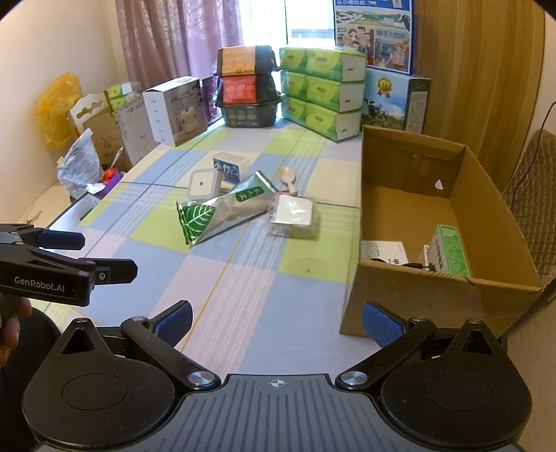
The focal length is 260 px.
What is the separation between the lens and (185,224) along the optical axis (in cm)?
41.9

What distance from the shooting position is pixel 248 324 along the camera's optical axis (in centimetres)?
31.0

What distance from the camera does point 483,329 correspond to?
0.219 ft

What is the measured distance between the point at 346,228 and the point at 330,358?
0.738ft

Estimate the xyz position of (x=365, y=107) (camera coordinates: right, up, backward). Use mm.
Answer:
(250, 377, -638)

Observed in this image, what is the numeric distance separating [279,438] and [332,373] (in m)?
0.252

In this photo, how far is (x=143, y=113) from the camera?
1.244m

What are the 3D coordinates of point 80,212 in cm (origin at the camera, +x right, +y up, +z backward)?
(-85.5, 12.1, -89.5)

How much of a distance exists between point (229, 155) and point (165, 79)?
5.256 ft

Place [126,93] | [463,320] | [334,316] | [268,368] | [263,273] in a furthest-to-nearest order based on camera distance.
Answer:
[126,93]
[263,273]
[334,316]
[268,368]
[463,320]

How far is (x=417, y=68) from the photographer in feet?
1.860

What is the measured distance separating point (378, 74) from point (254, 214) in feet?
1.636

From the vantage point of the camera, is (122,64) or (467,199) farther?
(122,64)

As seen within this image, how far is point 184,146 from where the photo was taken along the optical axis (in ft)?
2.300

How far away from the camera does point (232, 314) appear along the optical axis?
0.321 m

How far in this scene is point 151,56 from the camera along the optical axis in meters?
1.416

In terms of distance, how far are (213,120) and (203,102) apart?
3.81 inches

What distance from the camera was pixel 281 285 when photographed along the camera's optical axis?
349mm

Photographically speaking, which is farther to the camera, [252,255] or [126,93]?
[126,93]

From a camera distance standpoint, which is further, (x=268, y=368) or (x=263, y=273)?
(x=263, y=273)

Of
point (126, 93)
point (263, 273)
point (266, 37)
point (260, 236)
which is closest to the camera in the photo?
point (263, 273)

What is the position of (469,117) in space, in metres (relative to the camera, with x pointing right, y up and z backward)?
(0.634, 0.405, -0.612)

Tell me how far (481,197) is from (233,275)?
40.9 centimetres
